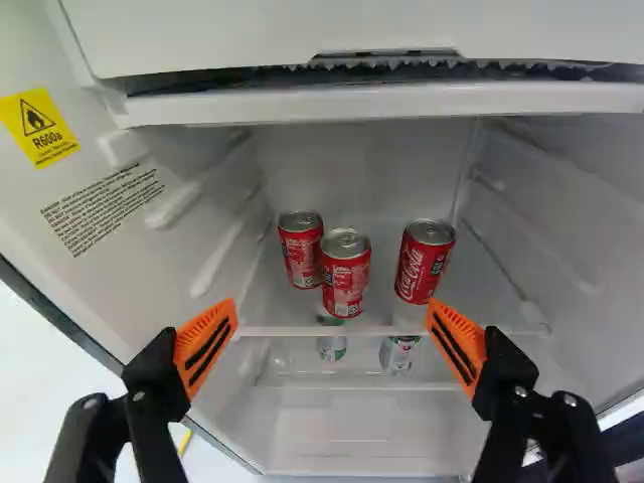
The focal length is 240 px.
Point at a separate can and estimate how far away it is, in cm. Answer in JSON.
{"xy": [423, 264], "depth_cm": 27.2}
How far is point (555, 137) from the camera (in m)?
0.262
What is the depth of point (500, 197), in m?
0.358
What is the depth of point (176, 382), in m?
0.113
